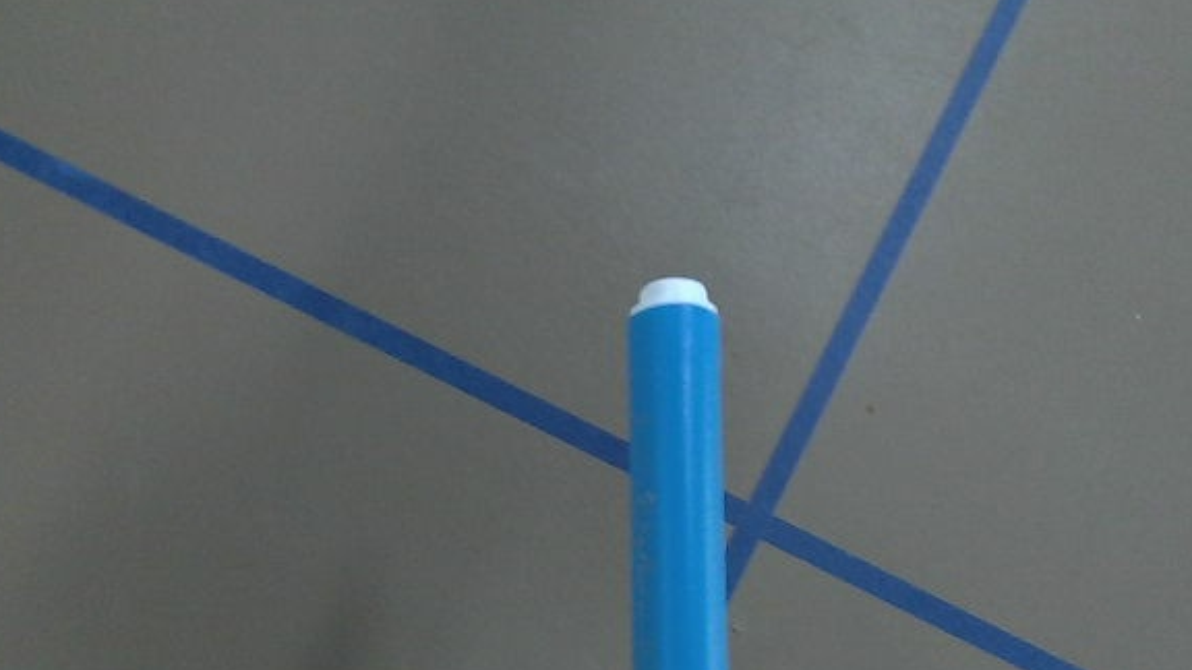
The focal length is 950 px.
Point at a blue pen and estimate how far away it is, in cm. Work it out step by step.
Position in the image: (679, 615)
Endpoints: (635, 605), (726, 604)
Size in the image = √((726 - 635)² + (605 - 604)²) = 91 px
Actual size ≈ 1.4 cm
Depth = focal length · actual size / size in the image = 950 · 1.4 / 91 = 14.6 cm
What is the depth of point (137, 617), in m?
0.33
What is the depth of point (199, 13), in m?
0.34
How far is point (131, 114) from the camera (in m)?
0.33
